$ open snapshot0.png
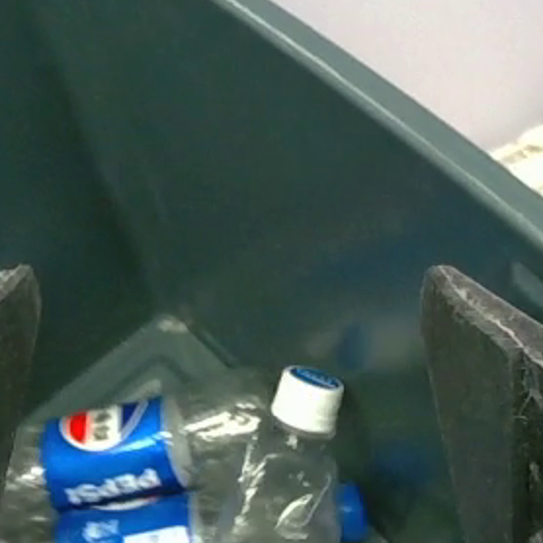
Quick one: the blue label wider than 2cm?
yep
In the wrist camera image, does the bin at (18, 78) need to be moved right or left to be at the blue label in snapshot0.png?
right
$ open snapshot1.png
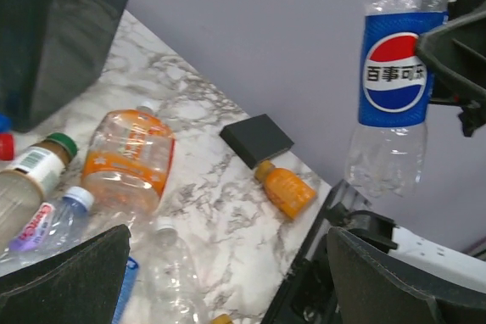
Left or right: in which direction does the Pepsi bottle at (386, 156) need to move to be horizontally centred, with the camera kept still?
left
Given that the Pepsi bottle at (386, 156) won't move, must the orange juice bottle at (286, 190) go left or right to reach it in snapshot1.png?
right
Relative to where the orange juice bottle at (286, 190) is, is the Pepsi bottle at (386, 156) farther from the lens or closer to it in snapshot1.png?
closer
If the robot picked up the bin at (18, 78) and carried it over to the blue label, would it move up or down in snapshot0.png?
down
